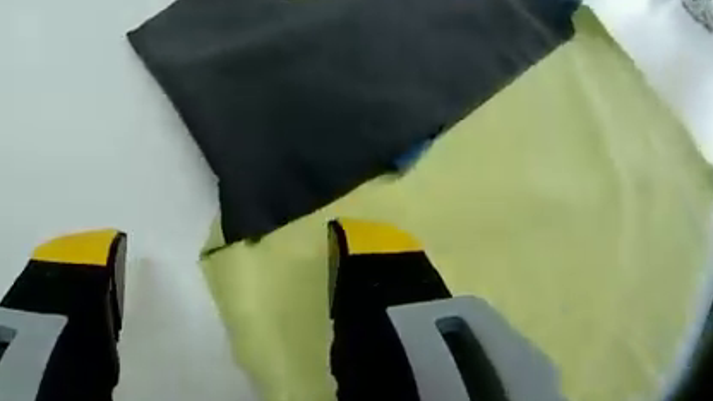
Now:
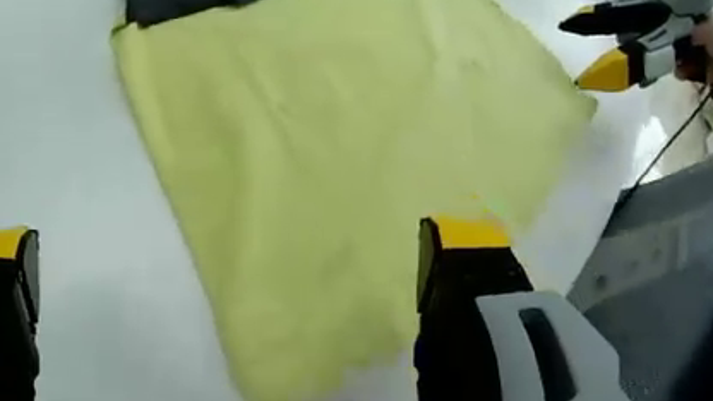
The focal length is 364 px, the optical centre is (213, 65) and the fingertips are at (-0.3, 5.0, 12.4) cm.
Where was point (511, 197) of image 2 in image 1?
out of view
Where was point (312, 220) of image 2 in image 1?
out of view
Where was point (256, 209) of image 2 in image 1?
out of view
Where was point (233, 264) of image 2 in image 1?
out of view
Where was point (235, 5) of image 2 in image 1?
[396, 172]
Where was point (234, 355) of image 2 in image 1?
out of view
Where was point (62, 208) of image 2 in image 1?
out of view
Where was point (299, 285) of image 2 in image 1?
out of view
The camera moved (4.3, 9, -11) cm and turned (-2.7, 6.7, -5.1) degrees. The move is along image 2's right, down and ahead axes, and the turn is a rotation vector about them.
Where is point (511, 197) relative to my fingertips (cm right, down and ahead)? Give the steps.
In image 1: out of view, so can't triangulate
Depth ≈ 15.7 cm
Right of the camera ≈ 18.4 cm
Down from the camera ≈ 8.2 cm
Offset = (right, down, depth) - fingertips = (18.4, 8.2, 15.7) - (-0.3, 5.0, 12.4) = (18.7, 3.2, 3.3) cm
Between the fingers? no
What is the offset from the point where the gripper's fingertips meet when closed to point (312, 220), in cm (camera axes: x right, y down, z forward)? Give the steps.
In image 1: out of view, so can't triangulate
Depth ≈ 15.9 cm
Right of the camera ≈ 4.8 cm
Down from the camera ≈ 7.4 cm
Offset = (right, down, depth) - fingertips = (4.8, 7.4, 15.9) - (-0.3, 5.0, 12.4) = (5.1, 2.4, 3.5) cm
Between the fingers? no
